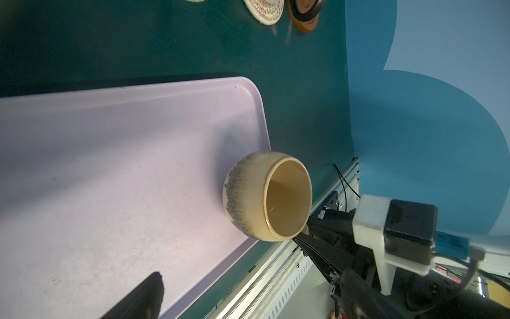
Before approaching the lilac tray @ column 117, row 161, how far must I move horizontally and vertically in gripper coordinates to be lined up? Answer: Left: 118 mm, up: 25 mm.
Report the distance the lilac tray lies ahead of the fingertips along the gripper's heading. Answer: Approximately 87 mm.
